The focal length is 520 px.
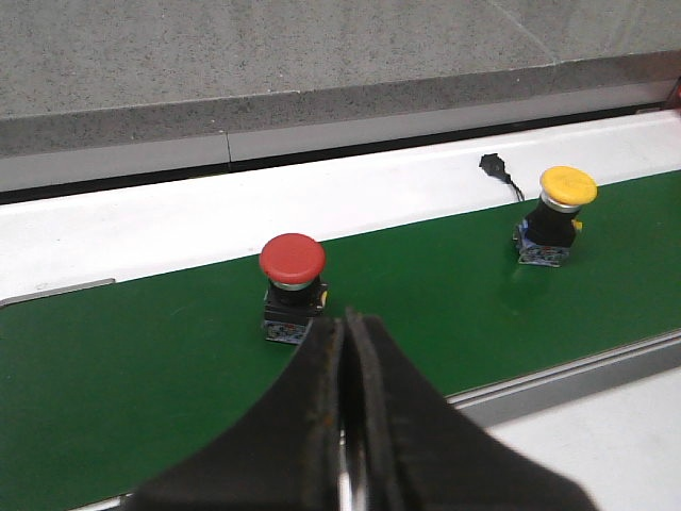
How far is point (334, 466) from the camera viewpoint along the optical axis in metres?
0.072

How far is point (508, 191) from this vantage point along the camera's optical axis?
0.571 metres

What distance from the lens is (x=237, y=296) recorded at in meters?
0.372

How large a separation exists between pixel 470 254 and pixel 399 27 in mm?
339

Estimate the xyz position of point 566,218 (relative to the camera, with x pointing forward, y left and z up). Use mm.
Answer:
(373, -160, 9)

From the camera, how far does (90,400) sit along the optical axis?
12.37 inches

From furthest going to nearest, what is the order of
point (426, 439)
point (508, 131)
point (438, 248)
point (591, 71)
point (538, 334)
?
point (508, 131)
point (591, 71)
point (438, 248)
point (538, 334)
point (426, 439)

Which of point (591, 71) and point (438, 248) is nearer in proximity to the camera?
point (438, 248)

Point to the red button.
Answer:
(293, 285)

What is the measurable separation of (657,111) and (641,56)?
0.125 m

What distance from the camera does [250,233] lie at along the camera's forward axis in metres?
0.508

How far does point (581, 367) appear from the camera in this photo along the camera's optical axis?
0.358m

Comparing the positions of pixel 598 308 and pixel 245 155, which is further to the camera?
pixel 245 155

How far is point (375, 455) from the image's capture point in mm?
72

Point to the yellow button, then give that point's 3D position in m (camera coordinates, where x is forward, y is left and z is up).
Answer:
[558, 213], at (0.370, -0.153, 0.013)

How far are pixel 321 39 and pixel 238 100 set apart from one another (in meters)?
0.147

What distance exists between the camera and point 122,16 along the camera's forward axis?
0.601 meters

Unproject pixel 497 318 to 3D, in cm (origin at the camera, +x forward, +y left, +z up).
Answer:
(36.9, -11.0, -6.1)

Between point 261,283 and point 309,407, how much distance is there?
30.8cm
